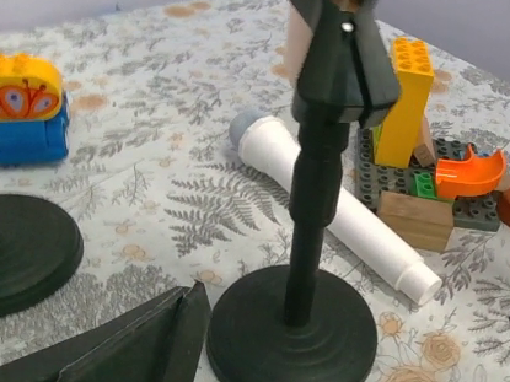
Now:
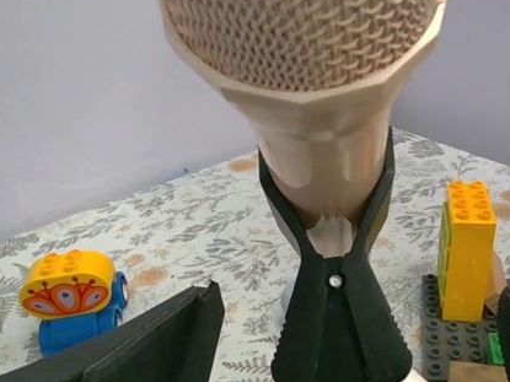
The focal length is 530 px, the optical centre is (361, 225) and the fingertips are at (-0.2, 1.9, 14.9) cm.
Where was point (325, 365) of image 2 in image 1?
[336, 88]
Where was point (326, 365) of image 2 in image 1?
[337, 88]
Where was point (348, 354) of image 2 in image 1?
[353, 86]
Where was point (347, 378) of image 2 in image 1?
[354, 107]
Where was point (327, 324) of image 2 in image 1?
[340, 59]
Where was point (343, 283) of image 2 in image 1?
[354, 29]
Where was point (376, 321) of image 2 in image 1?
[376, 71]
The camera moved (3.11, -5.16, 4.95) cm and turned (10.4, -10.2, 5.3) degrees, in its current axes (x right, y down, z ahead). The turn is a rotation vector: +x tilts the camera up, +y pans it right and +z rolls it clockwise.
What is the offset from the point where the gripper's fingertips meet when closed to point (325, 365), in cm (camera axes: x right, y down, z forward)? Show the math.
Same point in image 1: (336, 88)
Lens distortion: small
Without the rotation = (336, 88) rotated by (-10.4, 10.2, -5.3) degrees = (422, 185)
Disparity in y = 185 − 365 = -180 px
Pixels from centre = 185 − 225 = -40 px
Depth = (focal length × move down − pixels from centre × move ahead) ÷ disparity = (530 × (-5.16) − (-40) × 4.95) ÷ (-180) = (-2734.8 − (-198)) ÷ (-180) = -2536.8 ÷ (-180) = 14.1 cm
Right of the camera = (x − centre x) × depth ÷ focal length = (325 − 361) × 14.1 ÷ 530 = -1.0 cm
Down from the camera = (y − centre y) × depth ÷ focal length = (365 − 225) × 14.1 ÷ 530 = 3.7 cm
Offset = (right, down, depth) − fingertips = (-1.0, 3.7, 14.1) − (-0.2, 1.9, 14.9) = (-0.8, 1.8, -0.8) cm
Between the fingers? yes
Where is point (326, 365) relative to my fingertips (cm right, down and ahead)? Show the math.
Same point in image 1: (337, 88)
Lens distortion: small
Without the rotation = (337, 88) rotated by (-10.4, 10.2, -5.3) degrees = (423, 185)
Disparity in y = 185 − 365 = -180 px
Pixels from centre = 185 − 225 = -40 px
Depth = (focal length × move down − pixels from centre × move ahead) ÷ disparity = (530 × (-5.16) − (-40) × 4.95) ÷ (-180) = (-2734.8 − (-198)) ÷ (-180) = -2536.8 ÷ (-180) = 14.1 cm
Right of the camera = (x − centre x) × depth ÷ focal length = (326 − 361) × 14.1 ÷ 530 = -0.9 cm
Down from the camera = (y − centre y) × depth ÷ focal length = (365 − 225) × 14.1 ÷ 530 = 3.7 cm
Offset = (right, down, depth) − fingertips = (-0.9, 3.7, 14.1) − (-0.2, 1.9, 14.9) = (-0.7, 1.8, -0.8) cm
Between the fingers? yes
